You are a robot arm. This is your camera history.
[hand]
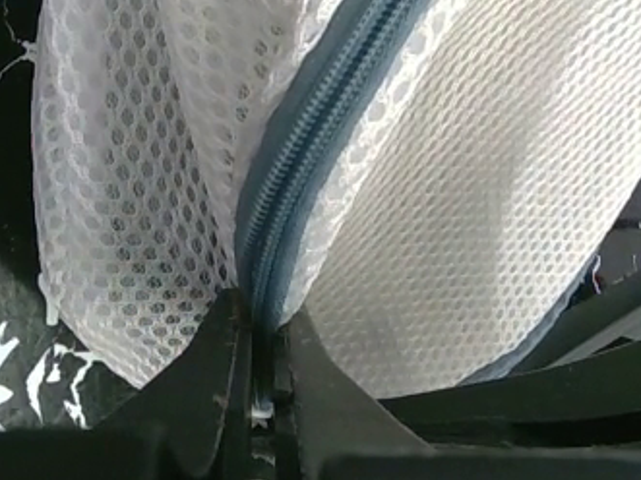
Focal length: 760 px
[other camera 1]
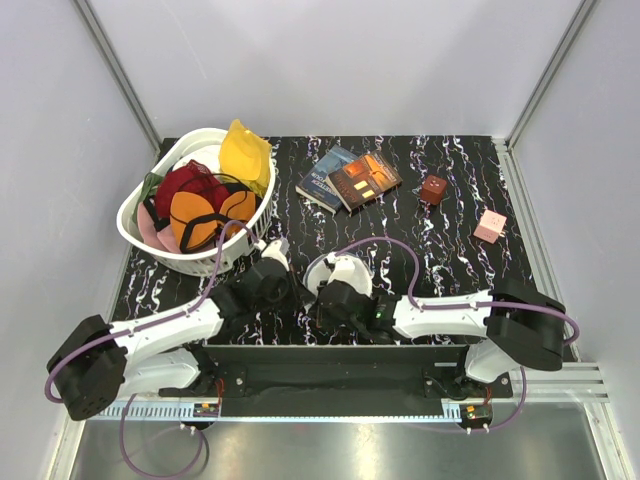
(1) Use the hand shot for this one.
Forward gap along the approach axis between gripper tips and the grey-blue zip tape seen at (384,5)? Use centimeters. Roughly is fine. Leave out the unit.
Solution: 2
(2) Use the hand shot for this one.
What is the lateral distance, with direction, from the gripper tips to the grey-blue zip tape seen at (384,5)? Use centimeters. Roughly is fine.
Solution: right: 2
